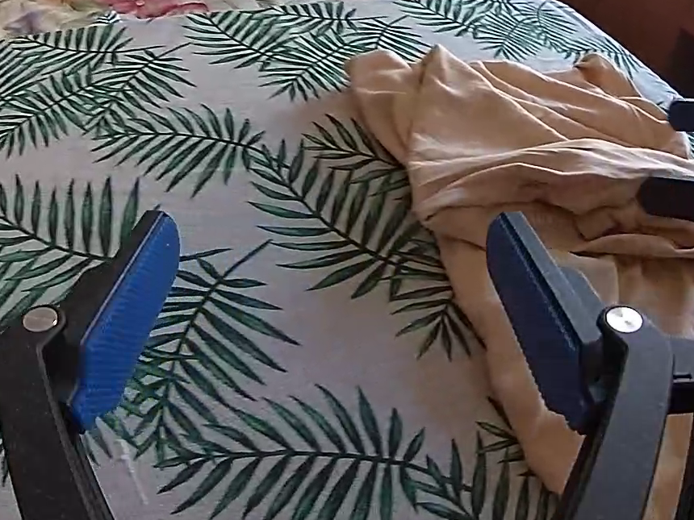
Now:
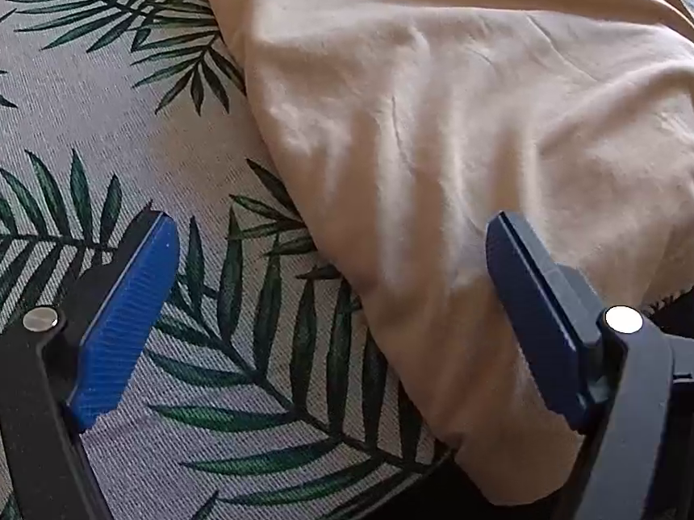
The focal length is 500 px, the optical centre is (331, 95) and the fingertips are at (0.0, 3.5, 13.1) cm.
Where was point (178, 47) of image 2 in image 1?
[426, 300]
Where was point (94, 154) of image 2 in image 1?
[376, 391]
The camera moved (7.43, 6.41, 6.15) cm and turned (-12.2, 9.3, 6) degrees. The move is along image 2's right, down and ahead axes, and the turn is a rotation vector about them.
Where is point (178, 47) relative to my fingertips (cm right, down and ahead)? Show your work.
Same point in image 1: (426, 300)
Lens distortion: too large to triangulate
Estimated depth ≈ 18.6 cm
Right of the camera ≈ -5.9 cm
Down from the camera ≈ -1.8 cm
From the fingertips = (right, down, depth) - fingertips = (-5.9, -1.8, 18.6) - (0.0, 3.5, 13.1) = (-5.9, -5.3, 5.5) cm
Is that point where the fingertips would close? no
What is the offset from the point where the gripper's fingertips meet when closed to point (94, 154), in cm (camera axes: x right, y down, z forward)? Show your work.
Same point in image 1: (376, 391)
Lens distortion: too large to triangulate
Estimated depth ≈ 14.7 cm
Right of the camera ≈ -7.6 cm
Down from the camera ≈ 1.9 cm
From the fingertips = (right, down, depth) - fingertips = (-7.6, 1.9, 14.7) - (0.0, 3.5, 13.1) = (-7.6, -1.6, 1.6) cm
Is that point where the fingertips would close? no
